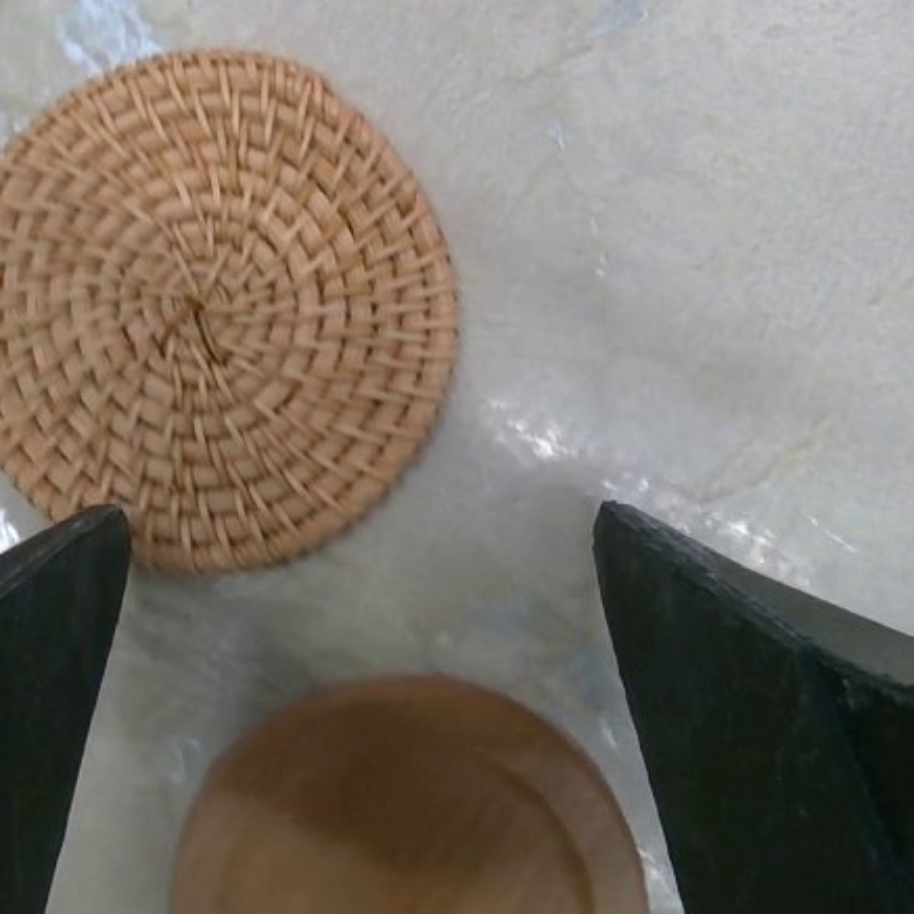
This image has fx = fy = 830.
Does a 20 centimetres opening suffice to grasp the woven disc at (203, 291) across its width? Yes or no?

yes

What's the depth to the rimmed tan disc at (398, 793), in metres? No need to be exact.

0.15 metres

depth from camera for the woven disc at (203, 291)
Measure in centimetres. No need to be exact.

15 centimetres

